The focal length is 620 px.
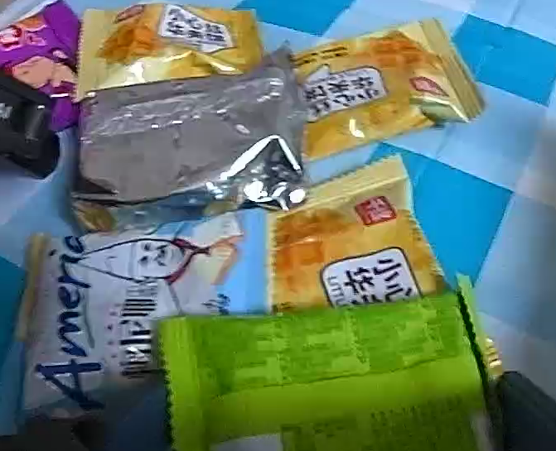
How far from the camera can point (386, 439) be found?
124mm

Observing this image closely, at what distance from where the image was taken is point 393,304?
0.516ft

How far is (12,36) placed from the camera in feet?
0.854

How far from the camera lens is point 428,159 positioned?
22.7cm

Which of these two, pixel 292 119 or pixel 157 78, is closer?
pixel 292 119

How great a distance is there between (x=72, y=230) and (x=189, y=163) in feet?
0.179

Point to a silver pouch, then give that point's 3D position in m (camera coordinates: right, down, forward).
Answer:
[186, 142], at (-0.031, -0.027, 0.203)

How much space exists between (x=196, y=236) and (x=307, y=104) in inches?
2.98

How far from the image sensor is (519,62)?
10.49 inches

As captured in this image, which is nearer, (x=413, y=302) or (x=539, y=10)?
(x=413, y=302)

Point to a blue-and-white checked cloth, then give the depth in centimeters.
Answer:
(551,142), 23.1 centimeters

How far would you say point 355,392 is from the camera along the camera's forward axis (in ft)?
0.434

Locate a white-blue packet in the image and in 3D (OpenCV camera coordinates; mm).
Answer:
(128, 301), at (-44, 22, 178)

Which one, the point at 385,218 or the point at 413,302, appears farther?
the point at 385,218

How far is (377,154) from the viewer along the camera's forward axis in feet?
0.752

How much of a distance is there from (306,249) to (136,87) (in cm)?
9.5

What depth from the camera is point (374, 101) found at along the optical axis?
226mm

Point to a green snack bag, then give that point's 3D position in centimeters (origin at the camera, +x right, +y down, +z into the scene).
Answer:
[334,409], at (1.2, 4.0, 12.9)

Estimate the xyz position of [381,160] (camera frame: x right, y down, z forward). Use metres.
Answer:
(0.035, -0.023, 0.209)

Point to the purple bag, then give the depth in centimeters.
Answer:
(28, 52), 25.3 centimeters

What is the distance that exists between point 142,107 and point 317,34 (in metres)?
0.108

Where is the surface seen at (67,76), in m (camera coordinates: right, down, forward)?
(-0.088, -0.061, 0.241)
